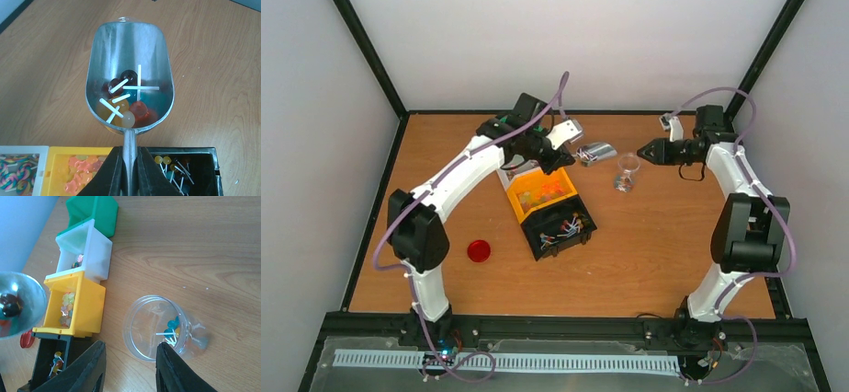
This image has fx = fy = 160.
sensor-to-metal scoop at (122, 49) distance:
138 mm
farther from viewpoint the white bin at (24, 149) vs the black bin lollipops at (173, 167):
the black bin lollipops
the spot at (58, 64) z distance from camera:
349 mm
